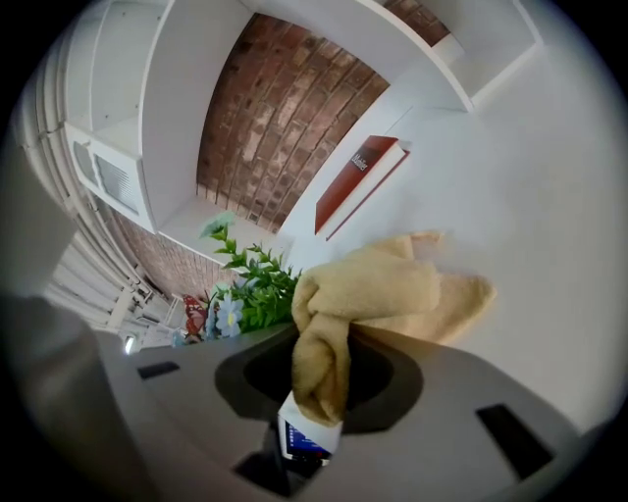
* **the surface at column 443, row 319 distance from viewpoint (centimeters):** 10.3
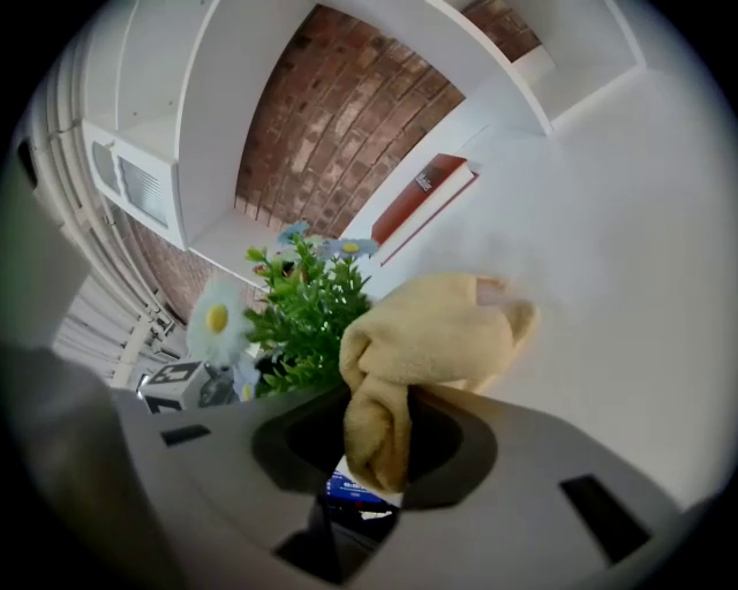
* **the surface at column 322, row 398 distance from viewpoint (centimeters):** 7.1
